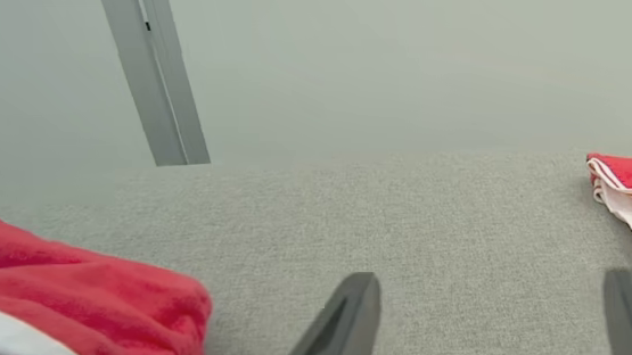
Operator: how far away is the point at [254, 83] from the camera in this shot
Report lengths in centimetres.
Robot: Its depth is about 79.7 centimetres.
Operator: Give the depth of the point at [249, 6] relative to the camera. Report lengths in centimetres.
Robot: Around 75.3 centimetres.
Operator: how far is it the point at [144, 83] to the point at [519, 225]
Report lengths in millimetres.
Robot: My estimate is 597 millimetres.
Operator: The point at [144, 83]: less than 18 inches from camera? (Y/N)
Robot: N
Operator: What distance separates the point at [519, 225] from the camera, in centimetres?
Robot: It's roughly 34.5 centimetres from the lens.
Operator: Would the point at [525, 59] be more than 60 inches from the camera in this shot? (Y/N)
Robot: N
